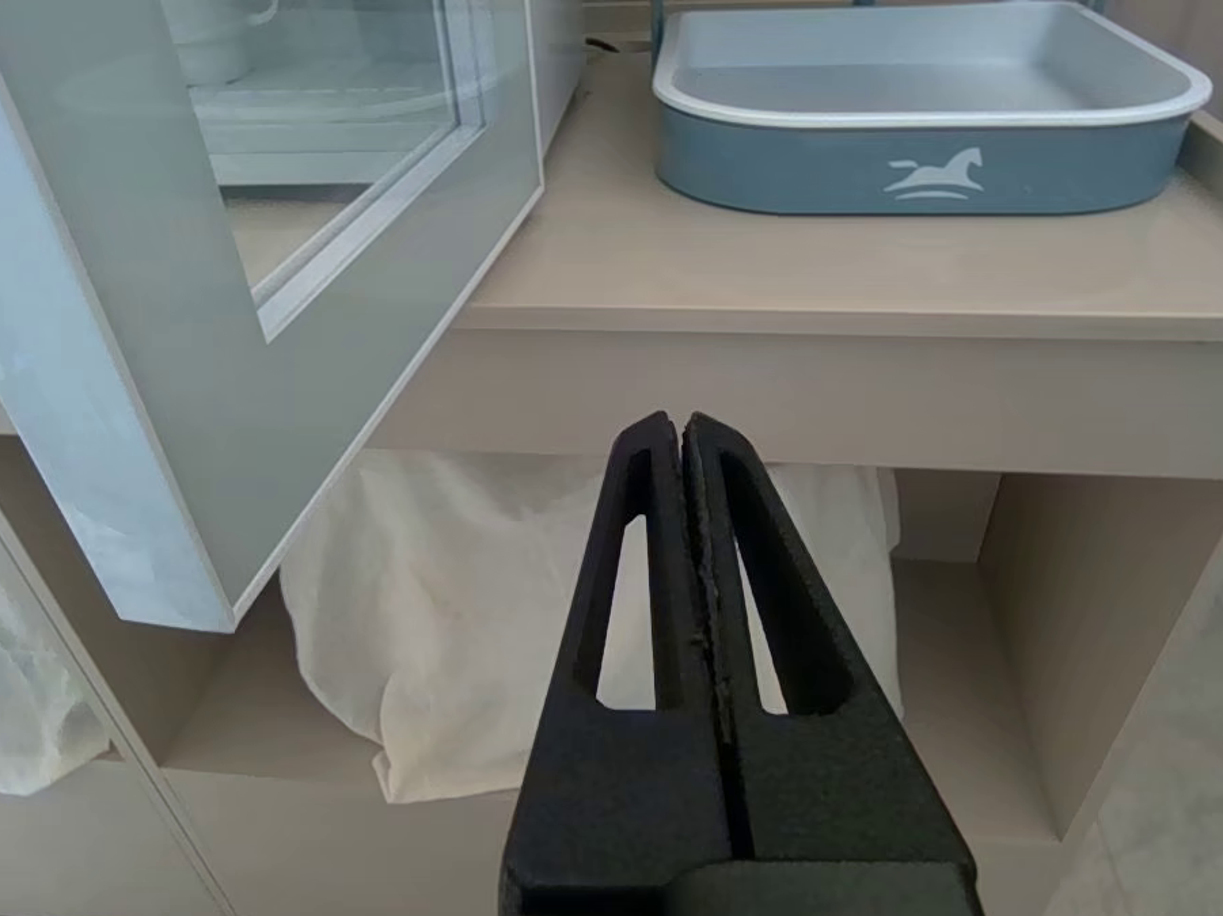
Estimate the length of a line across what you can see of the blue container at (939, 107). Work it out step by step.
Physical size ≈ 31.6 cm
Opposite edges: (663, 107), (1200, 107)
Size in the image = 1200 − 663 = 537 px
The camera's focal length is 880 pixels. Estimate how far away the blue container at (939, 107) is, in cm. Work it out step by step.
Depth = focal length × physical size ÷ size in the image = 880 × 31.6 ÷ 537 = 51.8 cm
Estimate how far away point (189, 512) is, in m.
0.225
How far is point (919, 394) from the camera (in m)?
0.479
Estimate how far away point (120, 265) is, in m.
0.195
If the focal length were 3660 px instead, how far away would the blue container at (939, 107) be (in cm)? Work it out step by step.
Depth = focal length × physical size ÷ size in the image = 3660 × 31.6 ÷ 537 = 215.4 cm
